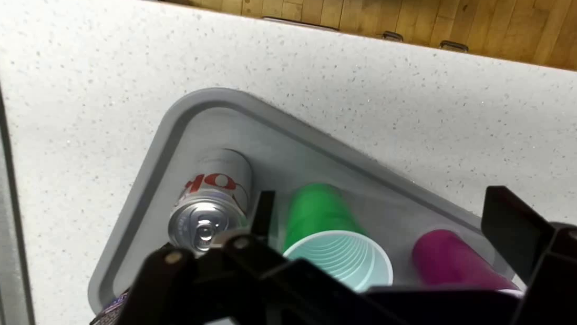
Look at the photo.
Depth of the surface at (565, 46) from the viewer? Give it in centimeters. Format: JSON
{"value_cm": 116.8}
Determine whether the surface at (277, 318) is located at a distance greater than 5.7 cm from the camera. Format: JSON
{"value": true}
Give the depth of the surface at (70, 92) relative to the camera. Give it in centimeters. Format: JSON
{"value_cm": 34.9}
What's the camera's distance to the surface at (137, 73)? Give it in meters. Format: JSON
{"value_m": 0.344}
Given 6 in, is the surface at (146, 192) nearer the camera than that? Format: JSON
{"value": false}
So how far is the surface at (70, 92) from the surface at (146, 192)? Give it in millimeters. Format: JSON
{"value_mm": 110}
